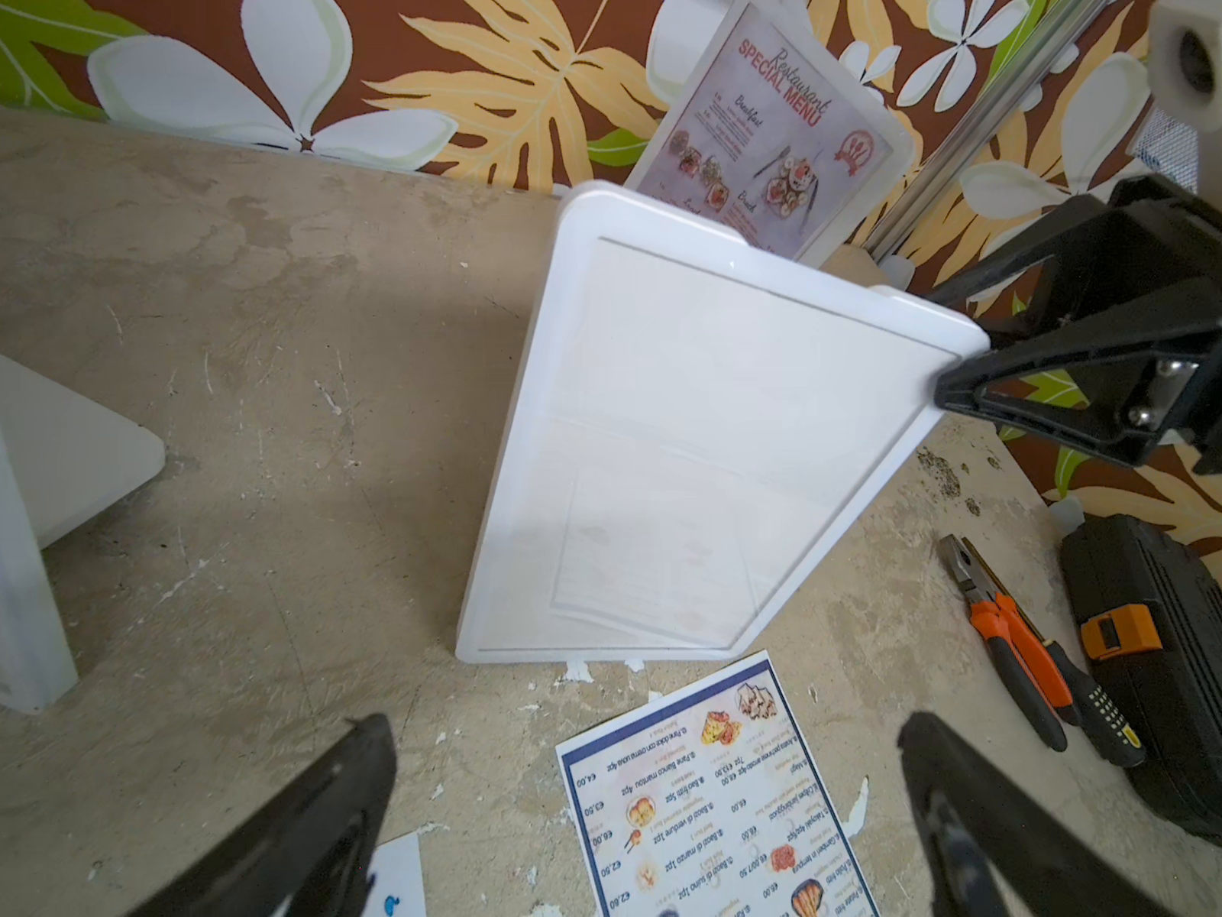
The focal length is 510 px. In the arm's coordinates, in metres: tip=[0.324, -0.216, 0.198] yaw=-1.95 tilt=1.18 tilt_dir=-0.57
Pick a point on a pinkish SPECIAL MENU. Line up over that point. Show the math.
Pinkish SPECIAL MENU: at (767, 134)
Going straight down, the gripper lands at: (487, 827)
Gap right in the image ≈ 0.088 m
Gap up in the image ≈ 0.356 m
Image right, in the arm's axes = (cos(yaw), sin(yaw)) = (cos(-1.95), sin(-1.95)) = (-0.370, -0.929)
Image up, in the arm's axes = (-sin(yaw), cos(yaw)) = (0.929, -0.370)
Move = gap right × image right + gap up × image up = 0.088 × (-0.370, -0.929) + 0.356 × (0.929, -0.370) = (0.298, -0.213) m
Goal = tip + move = (0.324, -0.216) + (0.298, -0.213) = (0.622, -0.429) m
Distance to move = √(0.298² + (-0.213)²) = 0.366 m
Lined up before the move (within 0.02 m)? 0.366 ≥ 0.02, so no
